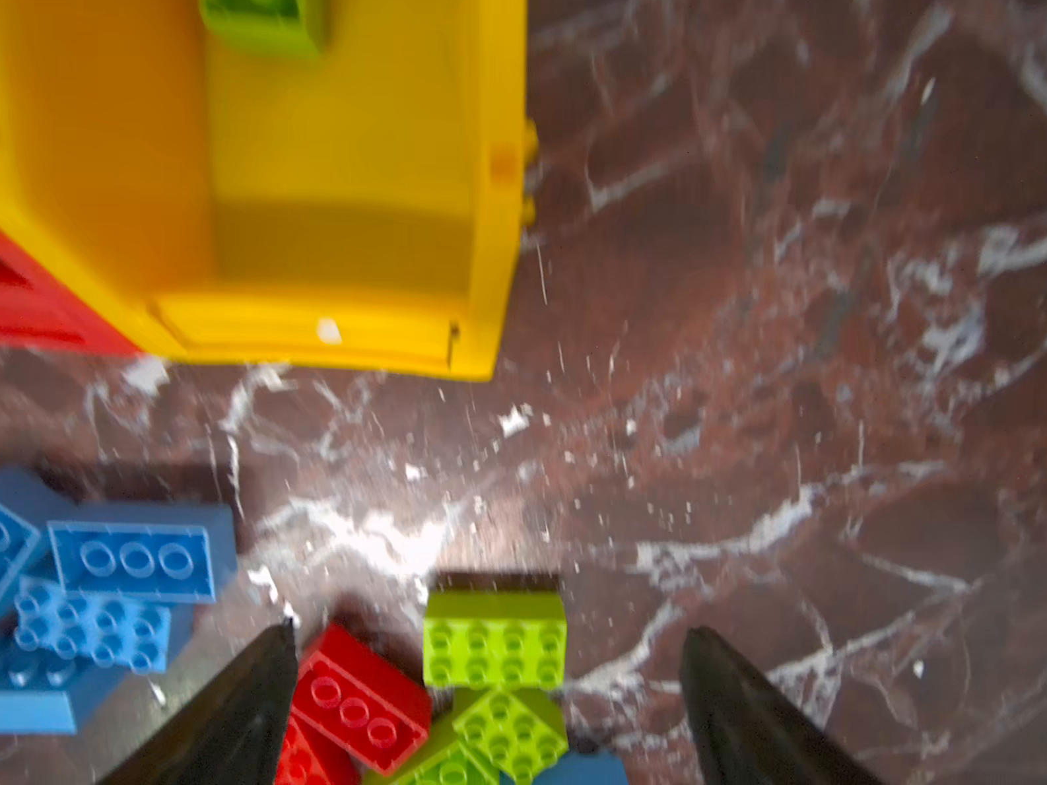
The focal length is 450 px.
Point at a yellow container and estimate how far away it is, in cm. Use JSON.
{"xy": [268, 208], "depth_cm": 16.7}
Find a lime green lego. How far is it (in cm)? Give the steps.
Position in the image: (492, 634)
Endpoints: (424, 640), (565, 641)
Size in the image = √((565 − 424)² + (641 − 640)²) = 141 px
Actual size ≈ 6.3 cm
Distance = focal length × actual size ÷ size in the image = 450 × 6.3 ÷ 141 = 20.1 cm
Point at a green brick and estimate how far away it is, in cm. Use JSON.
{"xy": [509, 725], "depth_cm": 21.4}
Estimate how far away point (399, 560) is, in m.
0.213
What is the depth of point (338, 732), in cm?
21.0
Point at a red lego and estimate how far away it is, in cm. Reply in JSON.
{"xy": [356, 698], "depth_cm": 20.8}
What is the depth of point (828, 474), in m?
0.203
